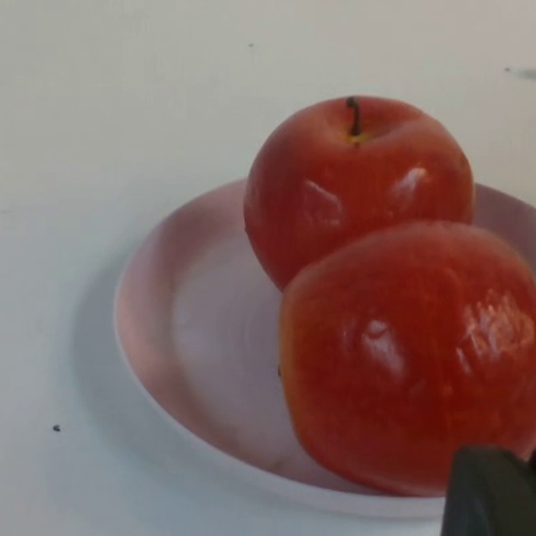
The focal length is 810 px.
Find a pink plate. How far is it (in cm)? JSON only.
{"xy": [198, 302], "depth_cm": 32.5}
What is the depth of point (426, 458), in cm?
21.3
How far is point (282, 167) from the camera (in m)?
0.276
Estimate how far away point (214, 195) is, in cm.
35.2
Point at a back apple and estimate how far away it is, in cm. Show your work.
Location: (356, 167)
Edges: (245, 215), (455, 140)
Size in the image = sqrt((455 - 245)^2 + (215 - 140)^2) = 223 px
True size: about 7.6 cm
Depth = focal length * true size / size in the image = 810 * 7.6 / 223 = 27.6 cm
